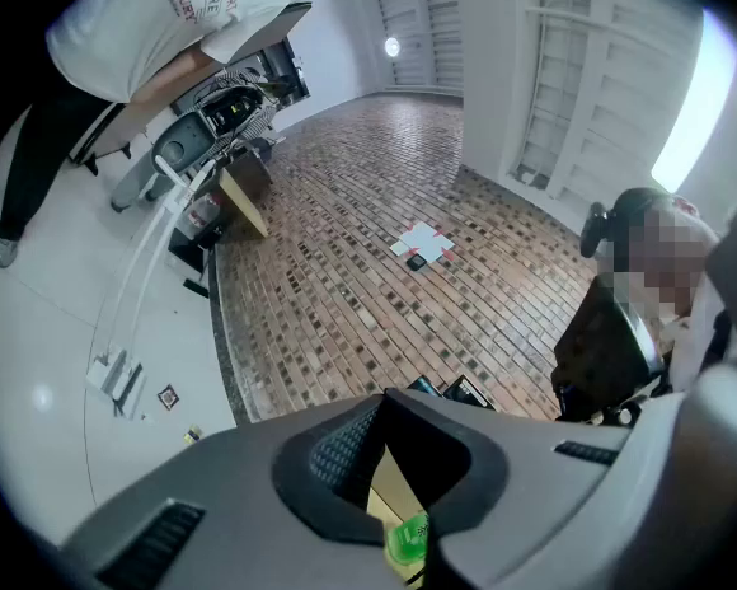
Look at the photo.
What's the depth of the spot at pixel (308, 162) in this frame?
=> The camera is separated from the spot at pixel (308, 162) by 2.21 m.
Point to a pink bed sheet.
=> I can't tell, because I don't see any pink bed sheet.
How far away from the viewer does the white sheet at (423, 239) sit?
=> From the viewpoint of this photo, the white sheet at (423, 239) is 1.12 m away.
